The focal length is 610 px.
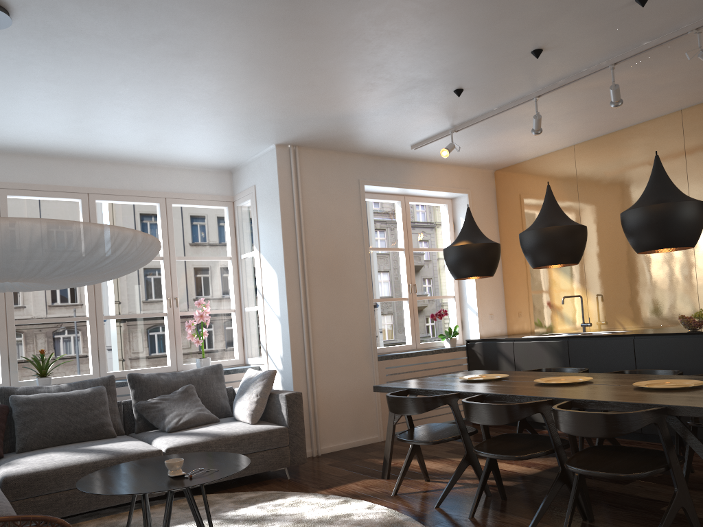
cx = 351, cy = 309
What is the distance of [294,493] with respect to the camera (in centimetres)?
418

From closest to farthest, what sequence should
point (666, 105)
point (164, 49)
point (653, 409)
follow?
point (653, 409) → point (164, 49) → point (666, 105)

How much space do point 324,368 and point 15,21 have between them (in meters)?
3.49

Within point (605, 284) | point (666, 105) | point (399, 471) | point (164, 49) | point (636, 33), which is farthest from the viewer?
point (605, 284)

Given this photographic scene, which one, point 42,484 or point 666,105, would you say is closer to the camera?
point 42,484

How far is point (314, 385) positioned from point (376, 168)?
2247mm

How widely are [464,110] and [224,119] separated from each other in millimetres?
1901

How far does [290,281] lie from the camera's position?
5.39 metres

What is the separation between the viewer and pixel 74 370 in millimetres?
53533

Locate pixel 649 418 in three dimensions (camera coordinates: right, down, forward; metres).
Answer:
(1.31, 0.48, 2.67)

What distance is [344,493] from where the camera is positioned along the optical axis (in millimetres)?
4142

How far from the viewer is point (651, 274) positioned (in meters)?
5.56

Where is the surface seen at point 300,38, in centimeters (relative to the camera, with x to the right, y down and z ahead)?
(-29, -154, 345)

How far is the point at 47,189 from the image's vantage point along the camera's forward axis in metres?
5.17

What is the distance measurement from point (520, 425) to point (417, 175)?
286cm

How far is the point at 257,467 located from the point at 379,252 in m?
56.6

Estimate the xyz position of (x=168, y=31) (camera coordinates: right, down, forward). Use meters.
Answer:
(-0.98, -1.49, 3.26)

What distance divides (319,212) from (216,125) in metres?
1.26

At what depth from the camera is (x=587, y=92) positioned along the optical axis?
469 centimetres

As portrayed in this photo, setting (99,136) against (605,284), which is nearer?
(99,136)

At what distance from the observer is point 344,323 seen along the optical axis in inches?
224

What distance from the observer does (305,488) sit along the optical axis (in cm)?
434
